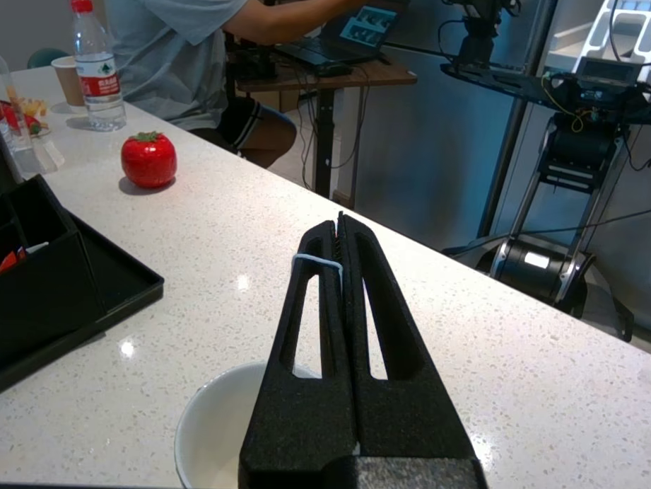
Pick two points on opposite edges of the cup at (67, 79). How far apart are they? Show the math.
Actual size: about 9.4 cm
Edges: (62, 57), (73, 106)
Size in pixels = sqrt((73 - 62)^2 + (106 - 57)^2) = 50 px
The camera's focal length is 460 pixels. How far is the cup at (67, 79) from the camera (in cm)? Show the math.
Distance from the camera = focal length * actual size / size in pixels = 460 * 9.4 / 50 = 86.5 cm
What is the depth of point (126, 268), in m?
0.486
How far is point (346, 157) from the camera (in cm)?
198.5
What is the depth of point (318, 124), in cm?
155.7
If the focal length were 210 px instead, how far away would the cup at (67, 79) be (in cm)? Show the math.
Distance from the camera = focal length * actual size / size in pixels = 210 * 9.4 / 50 = 39.5 cm
